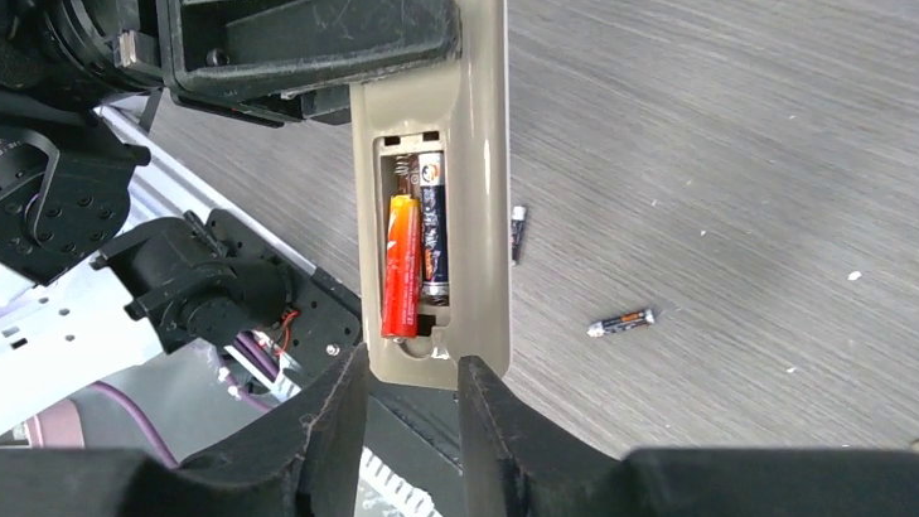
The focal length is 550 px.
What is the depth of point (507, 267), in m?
0.163
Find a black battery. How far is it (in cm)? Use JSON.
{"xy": [431, 160], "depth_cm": 15.8}
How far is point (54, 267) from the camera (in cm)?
26.5
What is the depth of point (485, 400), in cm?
10.4
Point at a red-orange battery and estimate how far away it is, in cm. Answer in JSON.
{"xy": [401, 233], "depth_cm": 16.2}
